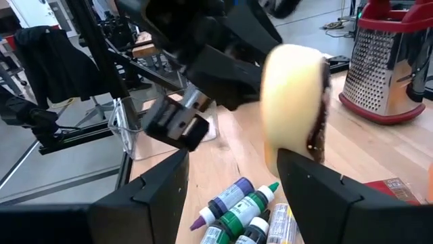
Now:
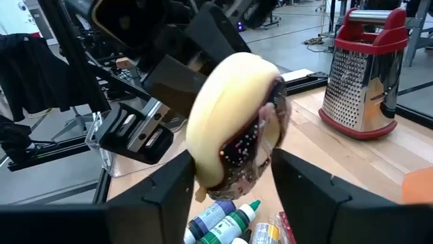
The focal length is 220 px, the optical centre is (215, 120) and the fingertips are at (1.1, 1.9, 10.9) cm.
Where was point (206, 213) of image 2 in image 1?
[225, 193]
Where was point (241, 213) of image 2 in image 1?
[260, 194]
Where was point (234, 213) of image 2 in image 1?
[253, 194]
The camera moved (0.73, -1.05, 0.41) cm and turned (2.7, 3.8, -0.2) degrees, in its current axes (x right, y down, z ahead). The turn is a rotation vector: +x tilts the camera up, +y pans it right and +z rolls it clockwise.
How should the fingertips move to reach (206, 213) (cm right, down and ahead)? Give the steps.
In image 1: (225, 193)
Lens distortion: small
Without the rotation = (225, 193) rotated by (-2.7, -3.8, 0.2) degrees = (210, 205)
Disparity in y = 205 - 213 = -8 px, too small to triangulate
Estimated depth: about 34.2 cm
Right of the camera = (x - centre x) * depth / focal length = (206 - 215) * 34.2 / 220 = -1.4 cm
Down from the camera = (y - centre y) * depth / focal length = (213 - 120) * 34.2 / 220 = 14.5 cm
From the fingertips = (right, down, depth) - fingertips = (-1.4, 14.5, 34.2) - (1.1, 1.9, 10.9) = (-2.5, 12.6, 23.3) cm
Between the fingers? no
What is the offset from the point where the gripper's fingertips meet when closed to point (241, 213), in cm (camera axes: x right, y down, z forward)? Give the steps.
In image 1: (260, 194)
Lens distortion: small
Without the rotation = (260, 194) rotated by (-2.7, -3.8, 0.2) degrees = (245, 205)
Disparity in y = 205 - 213 = -8 px, too small to triangulate
Estimated depth: about 32.8 cm
Right of the camera = (x - centre x) * depth / focal length = (241 - 215) * 32.8 / 220 = 3.9 cm
Down from the camera = (y - centre y) * depth / focal length = (213 - 120) * 32.8 / 220 = 13.9 cm
From the fingertips = (right, down, depth) - fingertips = (3.9, 13.9, 32.8) - (1.1, 1.9, 10.9) = (2.8, 12.0, 21.9) cm
Between the fingers? no
